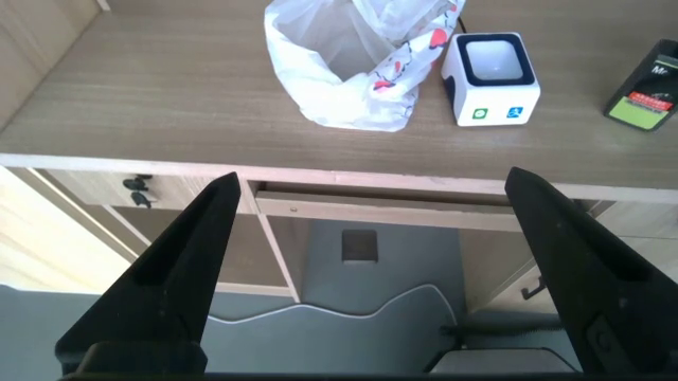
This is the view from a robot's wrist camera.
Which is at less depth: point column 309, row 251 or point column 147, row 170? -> point column 147, row 170
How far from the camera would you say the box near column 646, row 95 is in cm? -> around 42.0 centimetres
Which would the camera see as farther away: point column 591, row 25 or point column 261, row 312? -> point column 261, row 312
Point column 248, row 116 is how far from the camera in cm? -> around 45.9 centimetres
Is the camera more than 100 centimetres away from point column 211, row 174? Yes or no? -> no
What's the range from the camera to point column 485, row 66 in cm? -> around 42.9 centimetres
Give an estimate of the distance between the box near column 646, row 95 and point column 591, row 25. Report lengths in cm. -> around 24.3 centimetres
